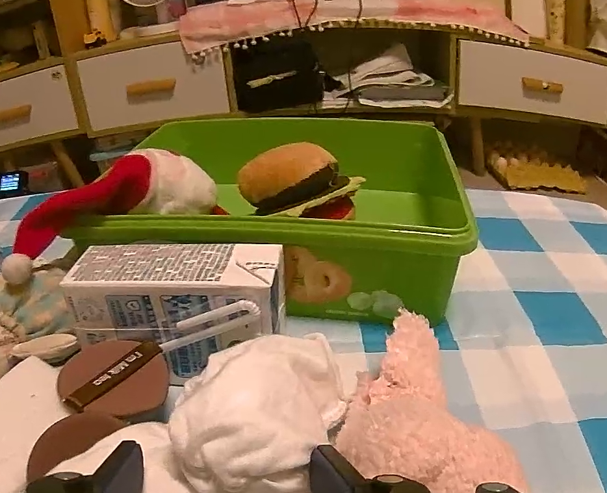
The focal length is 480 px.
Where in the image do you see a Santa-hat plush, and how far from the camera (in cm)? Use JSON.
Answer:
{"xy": [117, 196], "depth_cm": 26.8}

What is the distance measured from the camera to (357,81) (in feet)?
3.692

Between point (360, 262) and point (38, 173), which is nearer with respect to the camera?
point (360, 262)

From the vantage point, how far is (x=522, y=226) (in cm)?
38.8

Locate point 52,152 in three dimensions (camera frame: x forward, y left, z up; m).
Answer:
(1.195, 0.672, 0.285)

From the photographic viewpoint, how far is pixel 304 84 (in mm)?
1093

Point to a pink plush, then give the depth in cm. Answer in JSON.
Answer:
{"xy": [422, 423], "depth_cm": 14.5}

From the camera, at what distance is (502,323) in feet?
0.910

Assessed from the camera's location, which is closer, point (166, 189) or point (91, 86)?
point (166, 189)

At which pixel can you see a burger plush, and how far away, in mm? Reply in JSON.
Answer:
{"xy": [299, 176], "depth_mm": 303}

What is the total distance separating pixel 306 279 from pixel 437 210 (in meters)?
0.137

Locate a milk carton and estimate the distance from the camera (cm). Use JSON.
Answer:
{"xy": [175, 293], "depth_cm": 20.9}

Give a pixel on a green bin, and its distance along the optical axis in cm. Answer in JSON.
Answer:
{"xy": [403, 261], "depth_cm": 25.3}

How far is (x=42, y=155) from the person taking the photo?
3.917 feet

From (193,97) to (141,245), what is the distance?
3.150ft

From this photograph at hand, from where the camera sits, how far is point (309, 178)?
0.303 m

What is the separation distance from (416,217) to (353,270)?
153mm

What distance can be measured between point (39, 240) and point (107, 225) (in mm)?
41

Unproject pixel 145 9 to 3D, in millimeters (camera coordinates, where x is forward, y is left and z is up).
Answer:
(1180, 396, 676)

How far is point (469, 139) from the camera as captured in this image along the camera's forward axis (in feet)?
4.129

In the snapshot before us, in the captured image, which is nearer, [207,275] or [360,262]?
[207,275]

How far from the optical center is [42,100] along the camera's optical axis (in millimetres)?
1080
